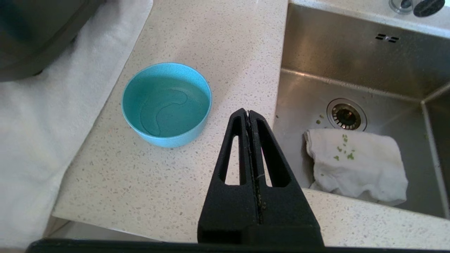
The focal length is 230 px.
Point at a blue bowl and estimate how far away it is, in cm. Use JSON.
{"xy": [166, 103], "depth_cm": 33.9}
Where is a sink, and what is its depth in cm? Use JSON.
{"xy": [351, 63], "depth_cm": 62.7}
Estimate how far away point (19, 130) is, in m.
0.306
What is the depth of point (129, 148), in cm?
31.4
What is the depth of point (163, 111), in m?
0.336
